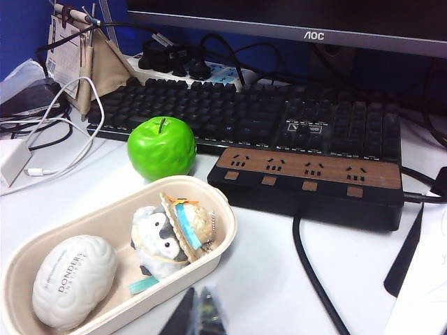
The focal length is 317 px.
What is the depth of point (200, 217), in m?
0.275
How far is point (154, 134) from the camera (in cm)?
36.0
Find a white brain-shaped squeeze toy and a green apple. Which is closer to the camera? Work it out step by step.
White brain-shaped squeeze toy: at (74, 278), depth ~ 24.5 cm
Green apple: at (161, 147), depth ~ 34.9 cm
Depths: 24.5 < 34.9
Closer to the camera: white brain-shaped squeeze toy
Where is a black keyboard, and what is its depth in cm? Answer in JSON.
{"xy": [265, 115], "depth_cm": 42.5}
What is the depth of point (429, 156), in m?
0.402
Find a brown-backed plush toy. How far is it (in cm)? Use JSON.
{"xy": [172, 233], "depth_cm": 26.4}
